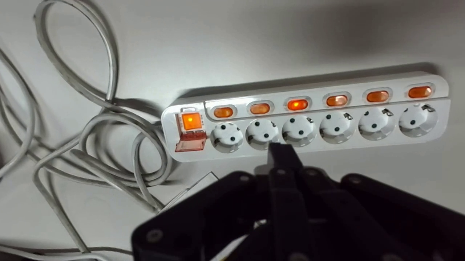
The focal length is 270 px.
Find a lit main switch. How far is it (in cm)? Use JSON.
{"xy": [192, 120], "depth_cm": 31.6}
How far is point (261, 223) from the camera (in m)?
0.13
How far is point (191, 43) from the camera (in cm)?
31.9
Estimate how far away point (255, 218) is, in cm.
12.6
